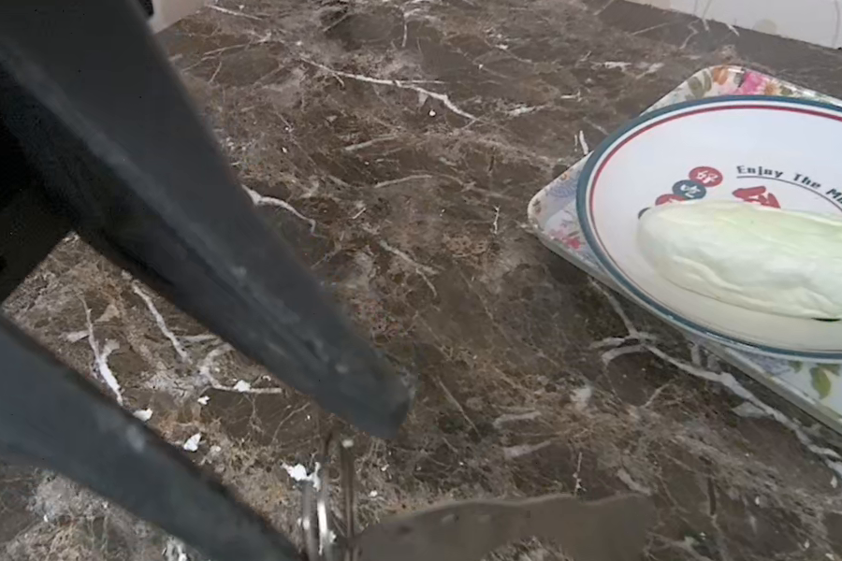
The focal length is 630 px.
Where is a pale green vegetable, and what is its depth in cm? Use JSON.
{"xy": [794, 264], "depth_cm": 28.6}
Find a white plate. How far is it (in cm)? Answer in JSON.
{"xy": [800, 154], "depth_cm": 38.0}
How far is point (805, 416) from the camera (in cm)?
29.1
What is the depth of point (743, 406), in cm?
29.9
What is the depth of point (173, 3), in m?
0.743
